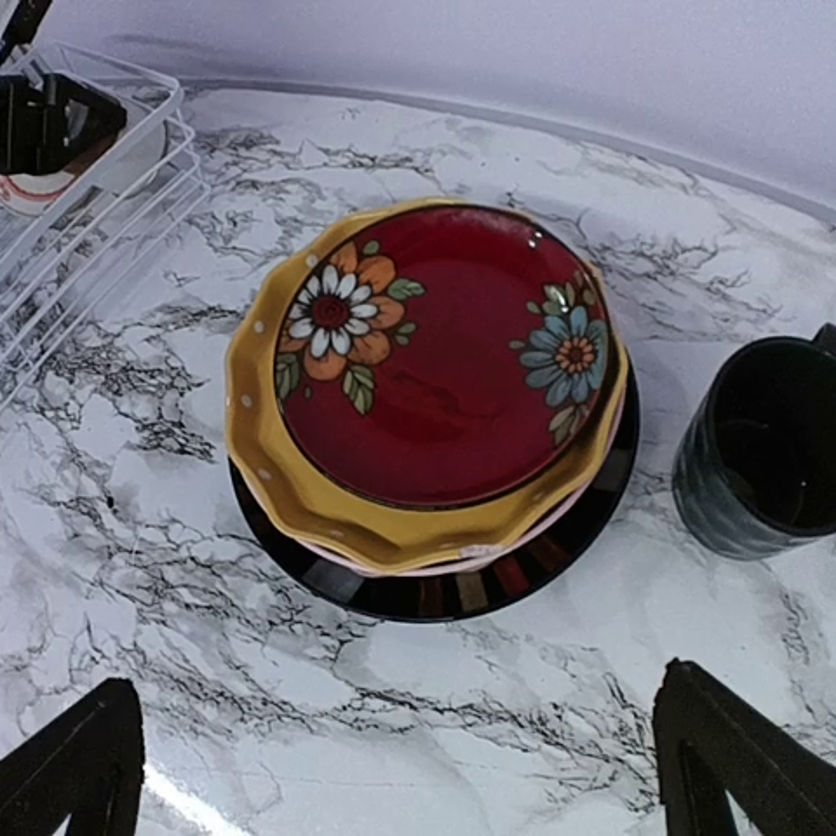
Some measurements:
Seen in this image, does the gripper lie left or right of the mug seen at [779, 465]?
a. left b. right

a

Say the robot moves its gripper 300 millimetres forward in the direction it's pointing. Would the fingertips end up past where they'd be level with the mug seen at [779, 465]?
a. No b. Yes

b

